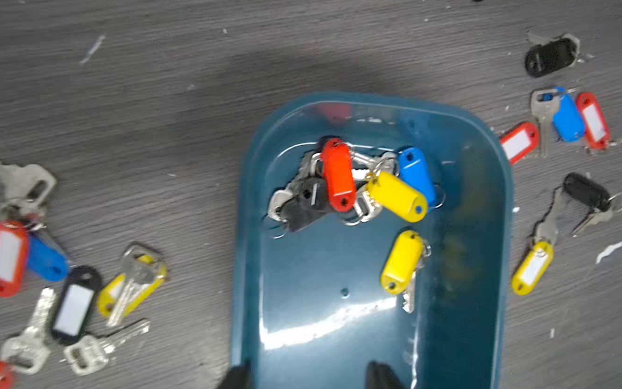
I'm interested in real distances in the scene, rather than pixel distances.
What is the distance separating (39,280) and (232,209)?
12.9 centimetres

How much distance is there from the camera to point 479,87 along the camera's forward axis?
0.265m

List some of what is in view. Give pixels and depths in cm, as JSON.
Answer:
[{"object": "keys", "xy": [351, 184], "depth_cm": 21.8}]

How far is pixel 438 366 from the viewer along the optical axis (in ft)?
0.781

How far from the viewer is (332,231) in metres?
0.236

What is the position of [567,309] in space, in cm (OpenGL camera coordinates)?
(23.6, -10.0, -29.3)

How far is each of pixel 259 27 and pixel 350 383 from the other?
257 mm

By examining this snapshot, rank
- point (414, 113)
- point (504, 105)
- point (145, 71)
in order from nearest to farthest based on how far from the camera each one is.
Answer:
point (414, 113) → point (145, 71) → point (504, 105)

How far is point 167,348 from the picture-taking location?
21.3cm

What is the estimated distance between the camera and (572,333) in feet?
0.966

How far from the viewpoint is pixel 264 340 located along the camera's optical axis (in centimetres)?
22.8

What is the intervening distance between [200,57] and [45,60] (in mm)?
92

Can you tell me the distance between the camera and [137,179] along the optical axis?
206 millimetres

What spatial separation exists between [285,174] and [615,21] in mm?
328

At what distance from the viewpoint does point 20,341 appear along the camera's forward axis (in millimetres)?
191

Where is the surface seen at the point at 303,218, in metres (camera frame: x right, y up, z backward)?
(-0.006, -0.016, -0.225)

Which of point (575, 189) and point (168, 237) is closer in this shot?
point (168, 237)

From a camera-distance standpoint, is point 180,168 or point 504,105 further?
point 504,105
